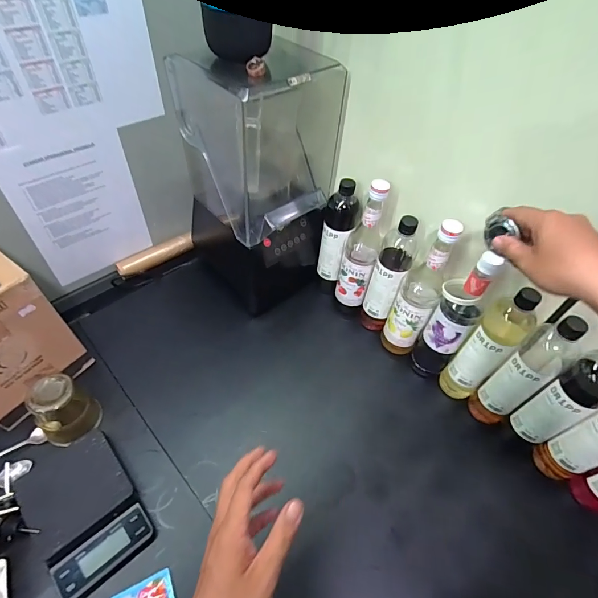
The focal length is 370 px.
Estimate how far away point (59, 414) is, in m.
0.559
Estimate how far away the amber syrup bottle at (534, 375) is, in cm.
61.0
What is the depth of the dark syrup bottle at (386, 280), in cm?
72.6
